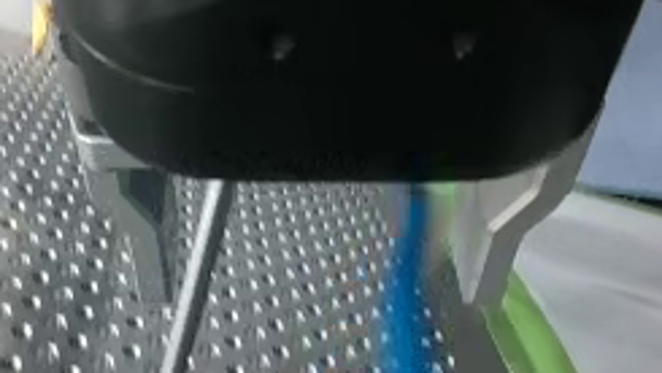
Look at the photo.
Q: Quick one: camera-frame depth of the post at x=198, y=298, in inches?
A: about 9.1 in
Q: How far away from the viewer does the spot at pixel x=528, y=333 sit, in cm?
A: about 42.0 cm
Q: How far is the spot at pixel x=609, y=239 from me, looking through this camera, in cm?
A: about 64.0 cm
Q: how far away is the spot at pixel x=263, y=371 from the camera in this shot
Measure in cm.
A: about 31.1 cm
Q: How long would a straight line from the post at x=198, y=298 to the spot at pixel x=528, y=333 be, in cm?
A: about 23.6 cm
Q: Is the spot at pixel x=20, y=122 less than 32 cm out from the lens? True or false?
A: false
